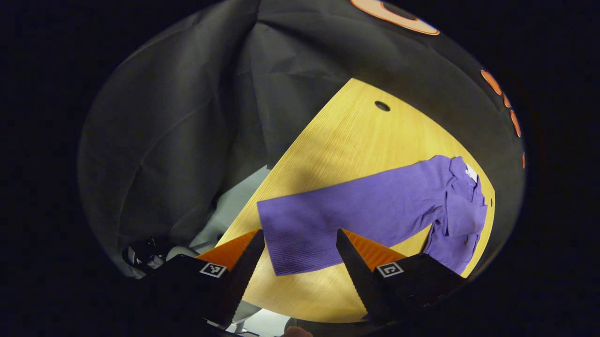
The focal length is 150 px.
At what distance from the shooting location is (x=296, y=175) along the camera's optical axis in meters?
0.251

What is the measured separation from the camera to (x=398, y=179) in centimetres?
25.6

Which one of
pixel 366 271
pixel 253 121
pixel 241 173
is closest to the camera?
pixel 366 271

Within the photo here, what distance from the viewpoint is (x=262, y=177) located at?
1.025 metres

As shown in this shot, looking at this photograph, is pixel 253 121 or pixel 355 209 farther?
pixel 253 121

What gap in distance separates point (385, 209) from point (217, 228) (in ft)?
3.210

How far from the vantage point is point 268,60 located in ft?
1.428

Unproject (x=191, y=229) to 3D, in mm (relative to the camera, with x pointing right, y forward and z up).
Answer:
(-661, 670, -400)

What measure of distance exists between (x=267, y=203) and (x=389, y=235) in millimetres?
214

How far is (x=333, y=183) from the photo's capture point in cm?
24.8

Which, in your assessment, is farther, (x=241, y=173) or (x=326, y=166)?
(x=241, y=173)

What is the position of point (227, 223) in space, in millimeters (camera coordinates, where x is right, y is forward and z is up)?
(-476, 842, -388)

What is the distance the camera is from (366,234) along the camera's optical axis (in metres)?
0.204

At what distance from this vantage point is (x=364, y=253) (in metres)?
0.093

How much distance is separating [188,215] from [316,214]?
74.2 cm

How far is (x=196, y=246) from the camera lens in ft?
2.342

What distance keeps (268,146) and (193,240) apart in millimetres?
913
